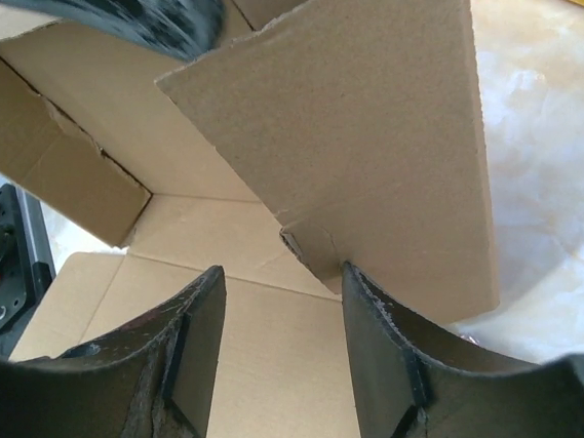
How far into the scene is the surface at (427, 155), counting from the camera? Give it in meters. roughly 0.112 meters
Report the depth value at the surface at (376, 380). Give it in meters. roughly 0.093 meters
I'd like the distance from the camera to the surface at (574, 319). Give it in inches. roughly 7.3 inches
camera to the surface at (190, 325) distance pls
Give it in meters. roughly 0.094 meters
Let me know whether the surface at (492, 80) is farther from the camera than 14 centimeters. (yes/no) yes
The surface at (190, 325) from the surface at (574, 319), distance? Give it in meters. roughly 0.183 meters
